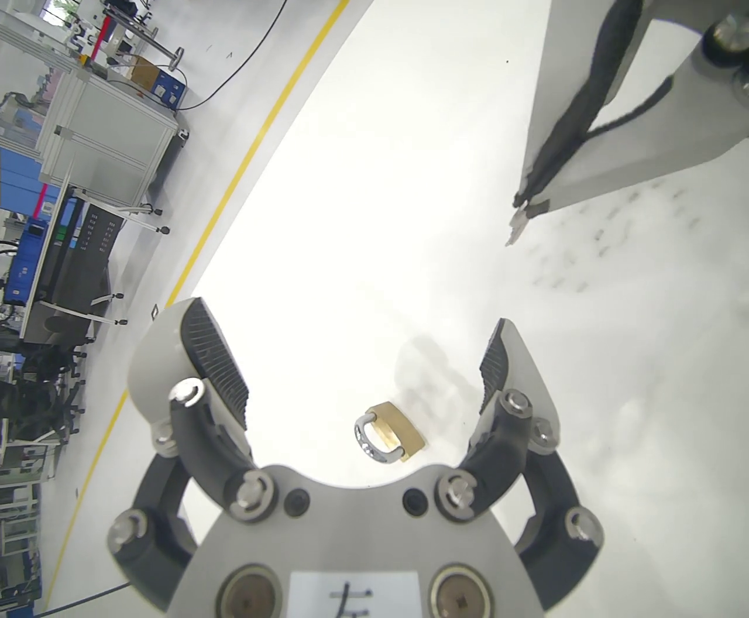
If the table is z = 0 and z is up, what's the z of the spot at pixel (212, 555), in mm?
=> 188
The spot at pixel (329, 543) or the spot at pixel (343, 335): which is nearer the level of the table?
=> spot at pixel (343, 335)
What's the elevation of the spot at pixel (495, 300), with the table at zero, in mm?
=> 0
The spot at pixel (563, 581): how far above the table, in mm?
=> 145
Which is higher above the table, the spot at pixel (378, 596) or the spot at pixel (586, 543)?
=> spot at pixel (378, 596)
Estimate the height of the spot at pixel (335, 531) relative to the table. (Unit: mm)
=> 173
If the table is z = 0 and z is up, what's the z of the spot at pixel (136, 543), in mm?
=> 194
